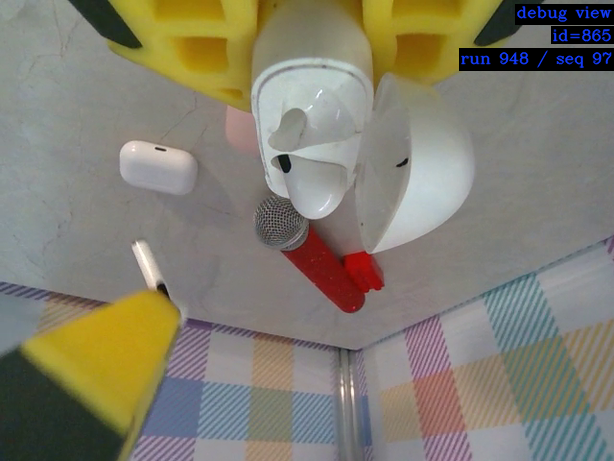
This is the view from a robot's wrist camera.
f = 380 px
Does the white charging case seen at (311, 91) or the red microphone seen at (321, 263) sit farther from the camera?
The red microphone.
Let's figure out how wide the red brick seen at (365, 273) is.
3.4 centimetres.
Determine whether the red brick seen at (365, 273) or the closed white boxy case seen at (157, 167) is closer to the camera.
The closed white boxy case.
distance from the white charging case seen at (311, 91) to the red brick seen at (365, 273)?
39.9 centimetres.
